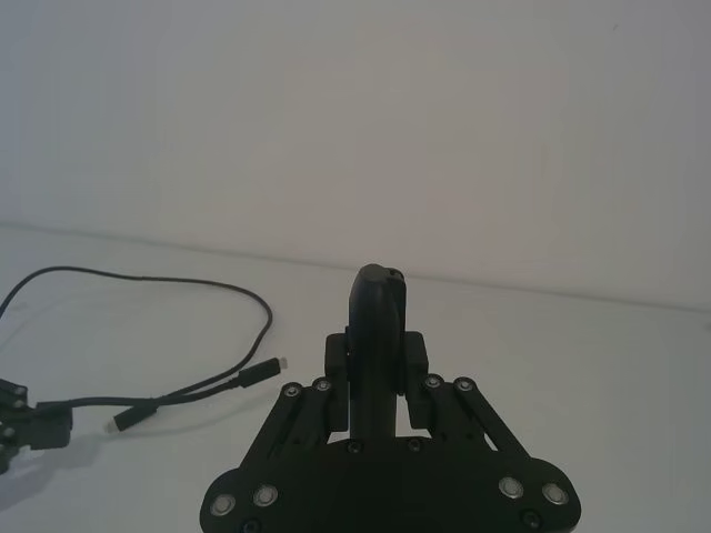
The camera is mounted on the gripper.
Based on this photo, what's the distance between the spot at (504, 481) and the spot at (611, 378)?
Options: 0.510 m | 0.305 m | 1.426 m | 0.852 m
Answer: 0.305 m
Based on this photo, what's the distance between the spot at (299, 469) and the spot at (532, 496)?
Options: 0.055 m | 0.102 m | 0.029 m
Answer: 0.055 m
Based on this photo, what's the distance between the spot at (460, 247) and the spot at (212, 239)?
Options: 0.193 m | 0.333 m
Answer: 0.333 m
am i right that the spot at (299, 469) is further from camera than the spot at (554, 111)
Options: No | Yes
Answer: No
Need the closer of the spot at (212, 239) and the spot at (611, 378) to the camera.
Options: the spot at (611, 378) | the spot at (212, 239)
Answer: the spot at (611, 378)
The spot at (532, 496) and the spot at (460, 247): which is further from the camera?
Options: the spot at (532, 496) | the spot at (460, 247)
Answer: the spot at (460, 247)
Could you estimate how far the spot at (504, 481) is from the camera?
Options: 0.102 m | 0.205 m
Answer: 0.102 m
